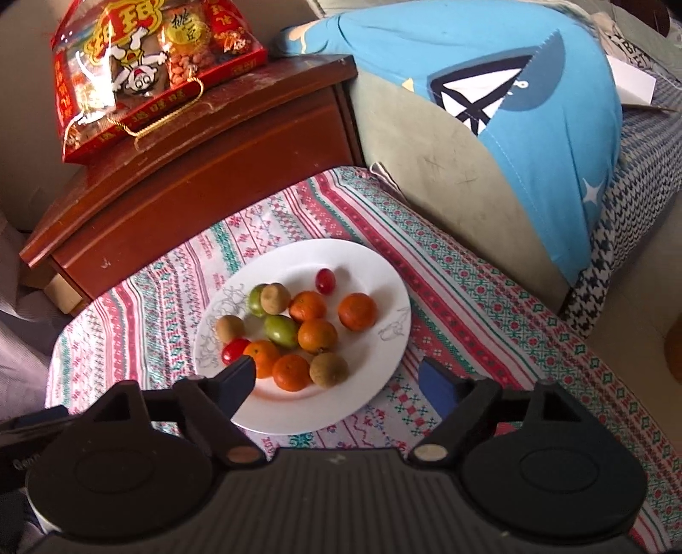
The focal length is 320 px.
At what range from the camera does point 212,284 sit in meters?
0.35

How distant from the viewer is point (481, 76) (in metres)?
0.18

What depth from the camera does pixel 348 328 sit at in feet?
0.85

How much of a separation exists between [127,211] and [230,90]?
20.9cm

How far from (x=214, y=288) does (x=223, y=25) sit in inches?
16.46

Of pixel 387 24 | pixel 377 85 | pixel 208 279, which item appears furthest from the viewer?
pixel 208 279

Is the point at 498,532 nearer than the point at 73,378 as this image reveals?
Yes

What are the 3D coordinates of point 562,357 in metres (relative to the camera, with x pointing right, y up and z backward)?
(0.174, -0.056, -0.198)

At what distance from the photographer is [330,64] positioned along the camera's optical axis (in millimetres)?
312

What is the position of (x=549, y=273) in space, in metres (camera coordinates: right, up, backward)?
(0.190, 0.011, -0.240)

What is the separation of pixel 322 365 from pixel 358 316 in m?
0.05

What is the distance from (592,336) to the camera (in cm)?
30.8

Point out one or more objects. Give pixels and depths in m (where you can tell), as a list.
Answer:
- orange mandarins [291, 372]: 0.233 m
- brown longan-looking fruits [328, 370]: 0.227 m
- little red cherry tomatoes [234, 349]
- green plums [281, 331]: 0.258 m

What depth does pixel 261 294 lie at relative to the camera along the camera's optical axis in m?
0.27

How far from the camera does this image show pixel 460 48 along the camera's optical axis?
7.01 inches

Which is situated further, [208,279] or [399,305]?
[208,279]

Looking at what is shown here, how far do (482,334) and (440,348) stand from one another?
3.7 centimetres

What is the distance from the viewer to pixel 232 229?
39.1cm
